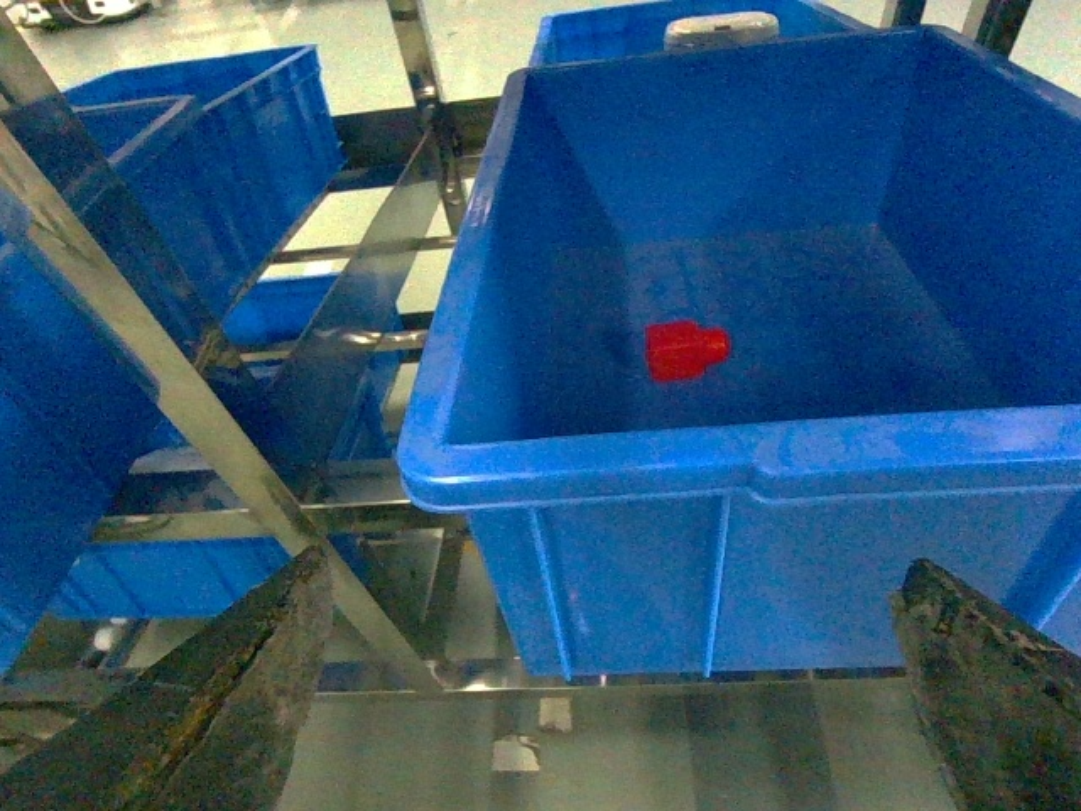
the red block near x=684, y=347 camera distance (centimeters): 50
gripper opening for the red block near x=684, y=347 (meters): 0.05
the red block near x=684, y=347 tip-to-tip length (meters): 0.06
